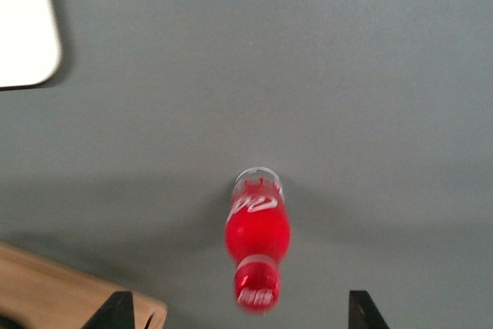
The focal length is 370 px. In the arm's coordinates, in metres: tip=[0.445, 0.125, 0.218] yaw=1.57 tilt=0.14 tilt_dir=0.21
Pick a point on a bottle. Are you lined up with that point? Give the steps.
Bottle: pixel (256, 229)
Going straight down, the gripper lands at: (244, 164)
Offset right in the image ≈ 0.010 m
Offset up in the image ≈ -0.019 m
Image right, in the arm's axes = (cos(yaw), sin(yaw)) = (cos(1.57), sin(1.57)) = (0.001, 1.000)
Image up, in the arm's axes = (-sin(yaw), cos(yaw)) = (-1.000, 0.001)
Move = offset right * image right + offset up * image up = 0.010 * (0.001, 1.000) + (-0.019) * (-1.000, 0.001) = (0.019, 0.010) m
New position = tip + move = (0.445, 0.125) + (0.019, 0.010) = (0.464, 0.135) m
Length of the move = sqrt(0.019^2 + 0.010^2) = 0.021 m
Lined up (within 0.02 m)? 0.021 >= 0.02, so no
